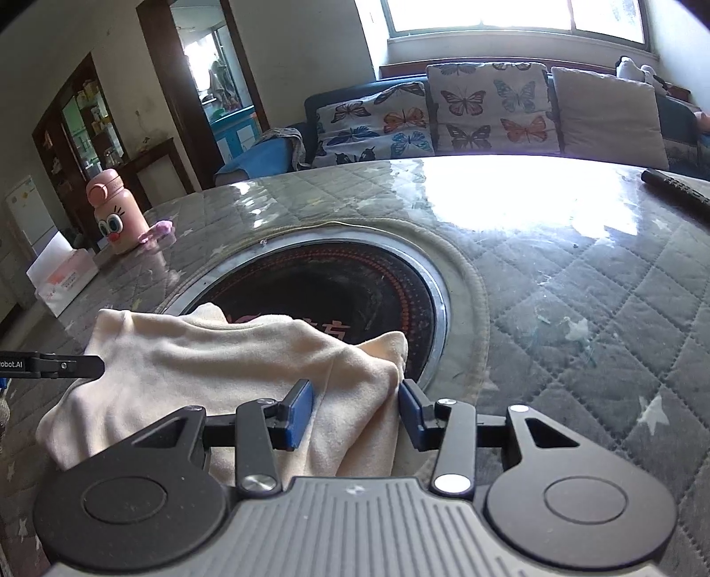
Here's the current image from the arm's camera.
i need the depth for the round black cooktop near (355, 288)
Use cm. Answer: 25.3 centimetres
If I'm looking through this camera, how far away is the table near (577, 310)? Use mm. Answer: 180 millimetres
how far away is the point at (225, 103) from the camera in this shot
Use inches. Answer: 125.9 inches
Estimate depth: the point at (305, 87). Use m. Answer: 1.671 metres
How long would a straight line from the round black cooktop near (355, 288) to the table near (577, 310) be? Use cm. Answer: 16.3 centimetres
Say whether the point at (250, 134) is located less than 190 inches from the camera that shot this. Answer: yes
